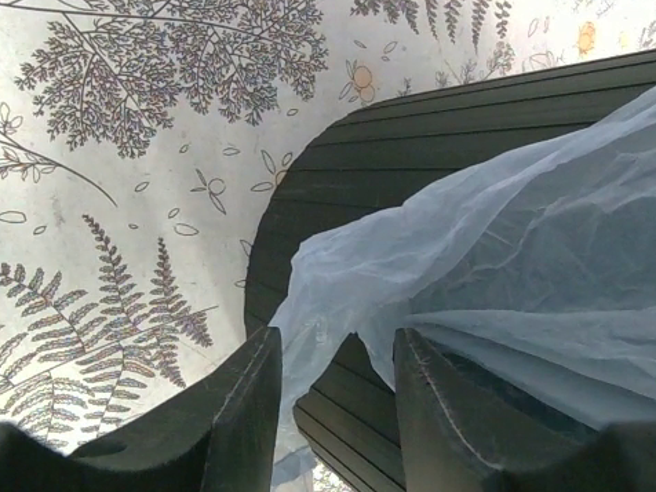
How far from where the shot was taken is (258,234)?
0.246m

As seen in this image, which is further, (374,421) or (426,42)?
(426,42)

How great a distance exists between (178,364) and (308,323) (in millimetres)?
115

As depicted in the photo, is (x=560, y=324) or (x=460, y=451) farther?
(x=560, y=324)

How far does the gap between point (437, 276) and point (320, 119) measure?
156mm

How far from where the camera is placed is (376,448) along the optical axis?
184 millimetres

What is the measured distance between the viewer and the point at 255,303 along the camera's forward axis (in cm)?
24.0

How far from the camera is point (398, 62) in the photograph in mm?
279

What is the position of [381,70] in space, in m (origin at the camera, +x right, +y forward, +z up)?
(0.025, 0.274, 0.081)

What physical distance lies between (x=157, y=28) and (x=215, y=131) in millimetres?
41

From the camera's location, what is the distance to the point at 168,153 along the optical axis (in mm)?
221

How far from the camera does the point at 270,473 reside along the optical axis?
12.5 cm

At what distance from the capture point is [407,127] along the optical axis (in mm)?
211

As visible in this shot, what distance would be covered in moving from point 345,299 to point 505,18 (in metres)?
0.251

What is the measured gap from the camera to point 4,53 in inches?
7.36

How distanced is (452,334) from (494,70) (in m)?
0.237

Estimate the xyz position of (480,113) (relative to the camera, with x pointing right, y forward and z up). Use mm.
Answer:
(48, 186, 42)

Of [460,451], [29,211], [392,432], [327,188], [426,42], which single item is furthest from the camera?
[426,42]

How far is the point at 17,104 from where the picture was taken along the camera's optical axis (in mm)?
191

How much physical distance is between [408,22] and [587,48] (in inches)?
6.03

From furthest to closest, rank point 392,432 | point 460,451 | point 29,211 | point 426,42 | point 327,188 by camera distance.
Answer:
point 426,42, point 327,188, point 29,211, point 392,432, point 460,451

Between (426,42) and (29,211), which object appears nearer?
(29,211)

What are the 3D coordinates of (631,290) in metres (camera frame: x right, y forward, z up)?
(0.049, 0.093, -0.007)
